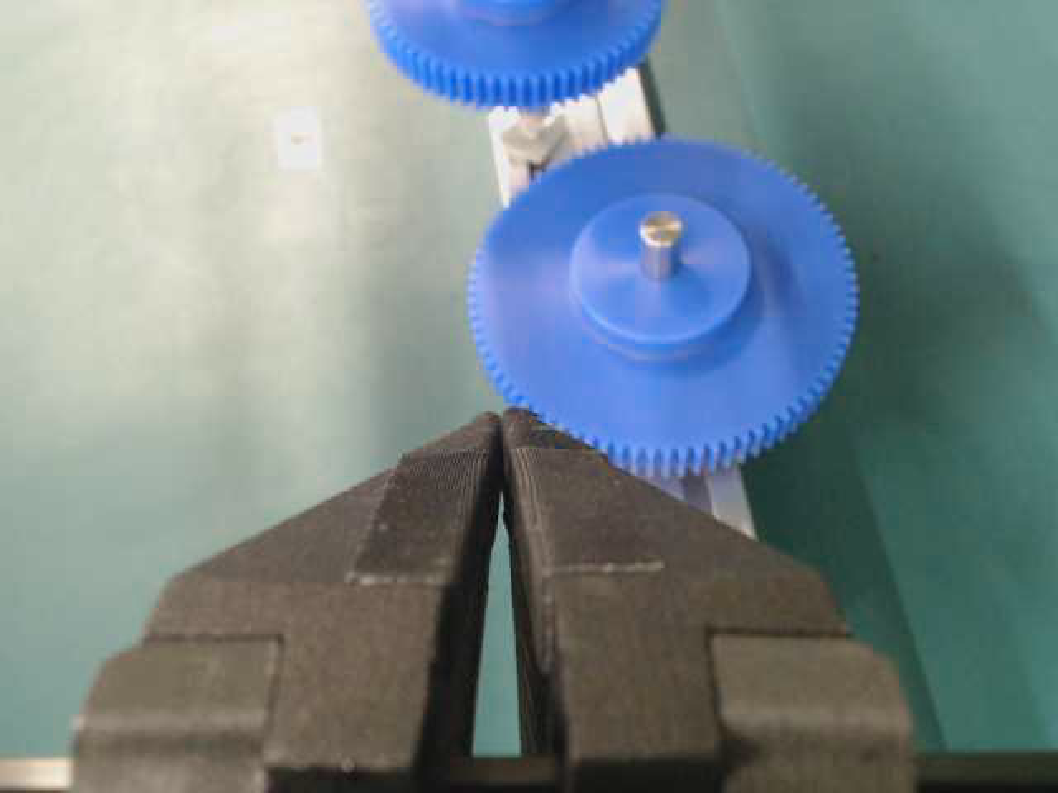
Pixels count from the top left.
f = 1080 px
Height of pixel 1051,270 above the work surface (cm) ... 0
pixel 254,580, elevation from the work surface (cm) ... 27
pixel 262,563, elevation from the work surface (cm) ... 26
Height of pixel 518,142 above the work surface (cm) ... 3
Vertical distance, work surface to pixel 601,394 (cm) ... 5
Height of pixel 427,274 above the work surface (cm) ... 0
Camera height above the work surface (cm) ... 33
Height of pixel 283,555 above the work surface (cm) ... 26
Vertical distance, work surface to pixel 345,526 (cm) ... 25
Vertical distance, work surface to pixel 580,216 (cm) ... 5
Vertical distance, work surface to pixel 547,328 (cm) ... 5
